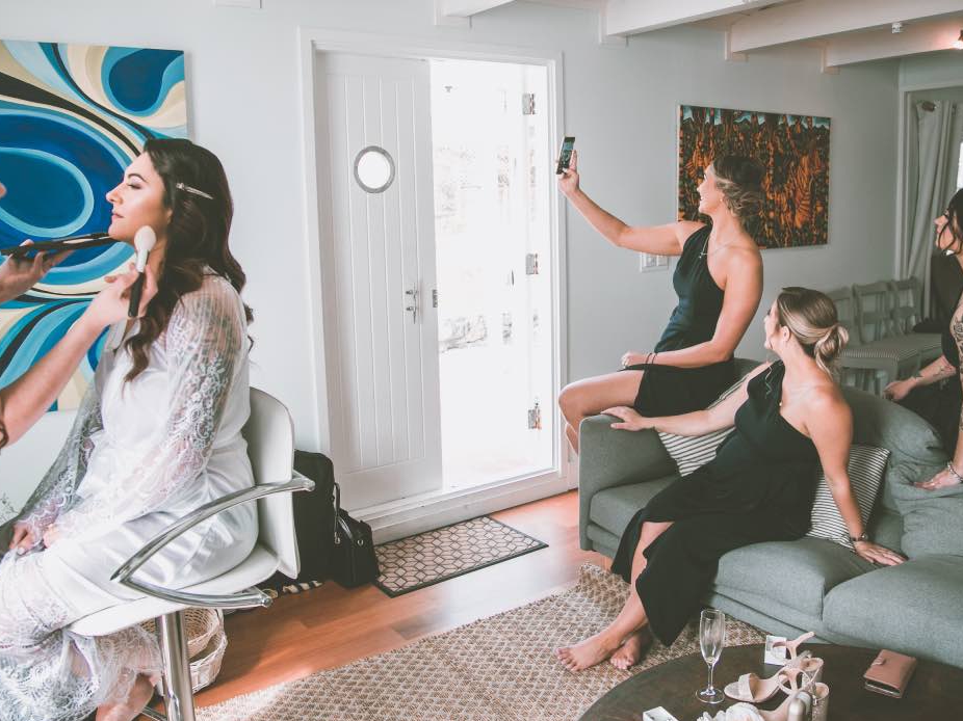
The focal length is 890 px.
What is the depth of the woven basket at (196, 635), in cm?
290.4
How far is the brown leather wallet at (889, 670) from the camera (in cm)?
192.8
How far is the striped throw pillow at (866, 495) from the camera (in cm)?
293.4
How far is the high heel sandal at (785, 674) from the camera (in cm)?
190.9
